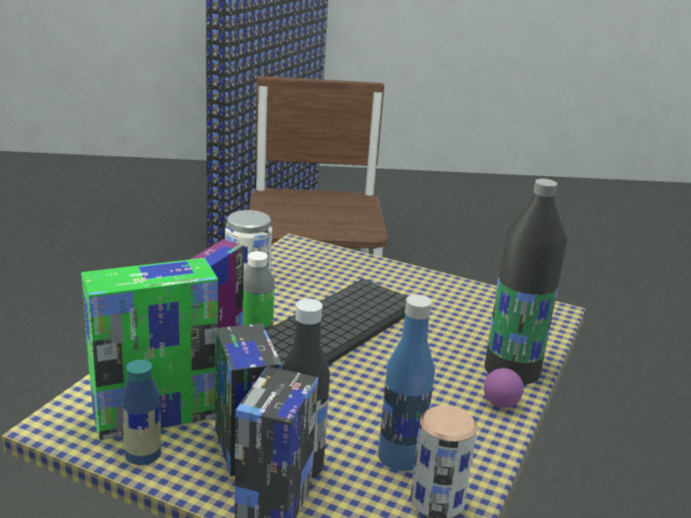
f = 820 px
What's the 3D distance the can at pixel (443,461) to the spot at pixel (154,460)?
That's roughly 0.366 m.

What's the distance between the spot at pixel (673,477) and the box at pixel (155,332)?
1.802 m or so.

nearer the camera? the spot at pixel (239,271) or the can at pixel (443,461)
The can at pixel (443,461) is closer.

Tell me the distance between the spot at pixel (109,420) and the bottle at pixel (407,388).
0.387 m

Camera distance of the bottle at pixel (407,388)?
About 0.996 m.

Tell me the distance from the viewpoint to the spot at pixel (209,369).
1.085 m, roughly.

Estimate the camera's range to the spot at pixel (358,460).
1.062 m from the camera.

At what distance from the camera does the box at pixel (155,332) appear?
Around 1.029 m.

